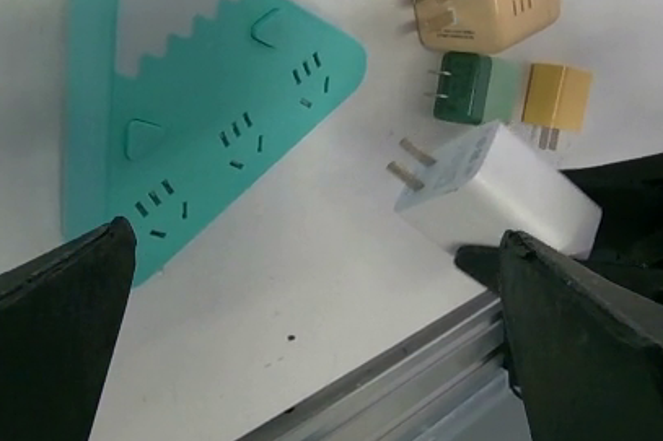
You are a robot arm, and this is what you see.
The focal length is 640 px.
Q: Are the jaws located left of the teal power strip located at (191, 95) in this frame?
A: no
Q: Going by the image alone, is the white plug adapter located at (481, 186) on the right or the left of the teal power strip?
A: right
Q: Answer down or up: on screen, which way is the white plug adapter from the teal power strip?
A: down
